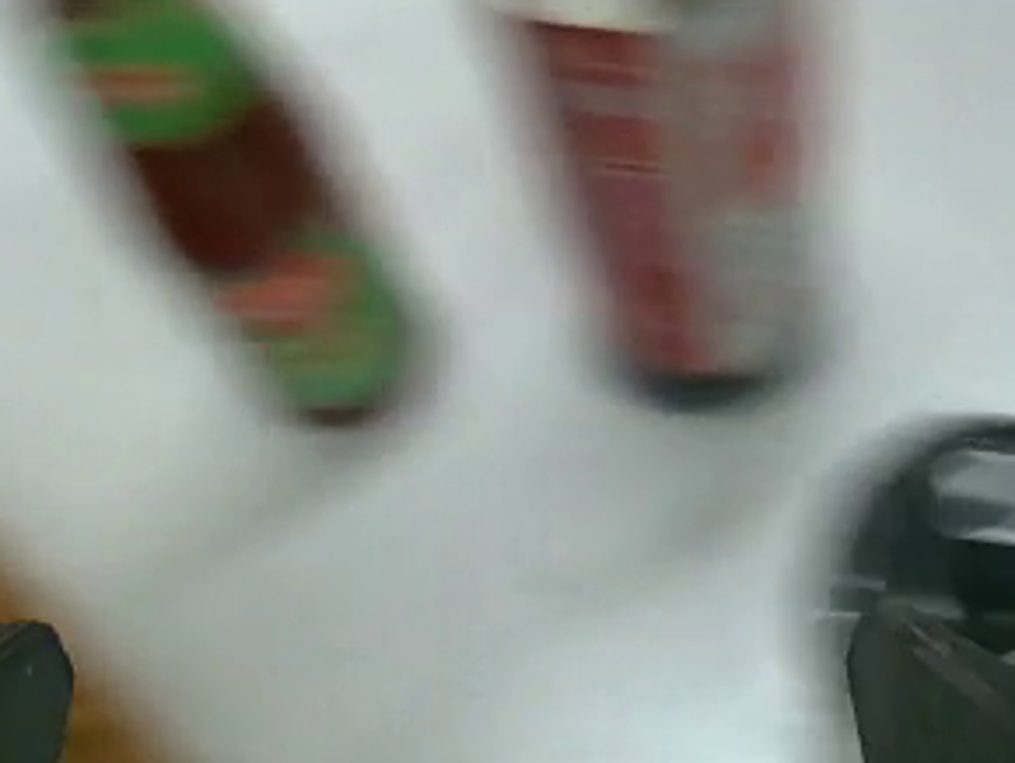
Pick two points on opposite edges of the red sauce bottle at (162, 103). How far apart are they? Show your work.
True span ≈ 3.3 cm
Edge pixels: (112, 138), (248, 45)
Apparent span = sqrt((248 - 112)^2 + (138 - 45)^2) = 165 px
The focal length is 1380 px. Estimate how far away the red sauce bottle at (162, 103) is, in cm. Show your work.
Depth = focal length * true span / apparent span = 1380 * 3.3 / 165 = 27.6 cm
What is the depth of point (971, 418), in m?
0.351
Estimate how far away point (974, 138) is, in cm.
38.7
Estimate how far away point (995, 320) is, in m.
0.361
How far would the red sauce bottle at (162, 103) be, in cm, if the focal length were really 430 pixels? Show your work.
Depth = focal length * true span / apparent span = 430 * 3.3 / 165 = 8.6 cm
